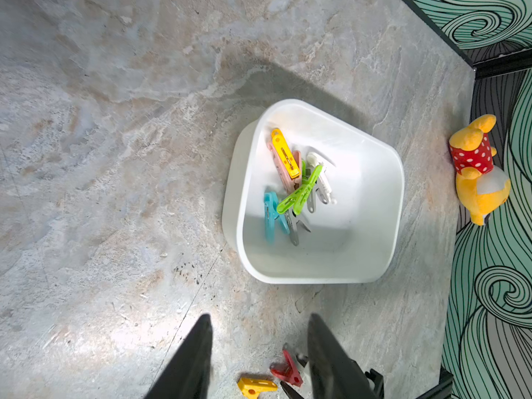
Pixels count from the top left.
- Name the object, the white storage box at (x=346, y=249) or the green clothespin at (x=295, y=200), that is farther from the gripper's fingertips.
- The white storage box
- Is the yellow plastic clothespin at (x=261, y=384) too far for the gripper's fingertips, given they can travel 10 centimeters at most?
- Yes
